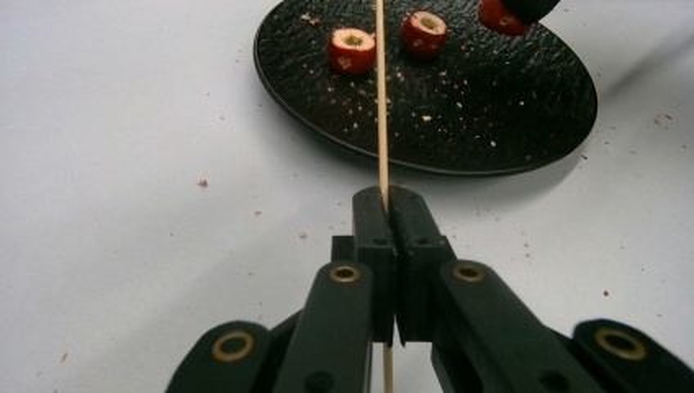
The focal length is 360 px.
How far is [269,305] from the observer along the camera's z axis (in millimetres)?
138

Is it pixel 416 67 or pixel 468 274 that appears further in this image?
pixel 416 67

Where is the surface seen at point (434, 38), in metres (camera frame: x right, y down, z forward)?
(0.056, -0.102, 0.227)

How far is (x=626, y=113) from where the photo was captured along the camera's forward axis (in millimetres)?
238

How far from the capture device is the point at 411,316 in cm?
7.8

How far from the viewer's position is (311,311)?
0.061 metres

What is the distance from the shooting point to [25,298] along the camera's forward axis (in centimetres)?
13.2

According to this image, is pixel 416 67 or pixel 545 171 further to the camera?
pixel 416 67

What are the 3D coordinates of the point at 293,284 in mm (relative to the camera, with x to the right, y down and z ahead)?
(-22, 35, 144)

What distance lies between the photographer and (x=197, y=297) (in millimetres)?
138

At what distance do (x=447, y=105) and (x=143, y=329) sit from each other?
187 mm

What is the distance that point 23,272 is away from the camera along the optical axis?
137 millimetres

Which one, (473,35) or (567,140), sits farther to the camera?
(473,35)

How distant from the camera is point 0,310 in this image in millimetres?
129

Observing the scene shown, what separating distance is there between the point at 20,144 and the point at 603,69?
0.380m

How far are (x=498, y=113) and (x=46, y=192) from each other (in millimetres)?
235

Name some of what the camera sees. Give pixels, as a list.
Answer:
- thin wooden stick (380,99)

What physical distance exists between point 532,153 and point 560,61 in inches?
4.03
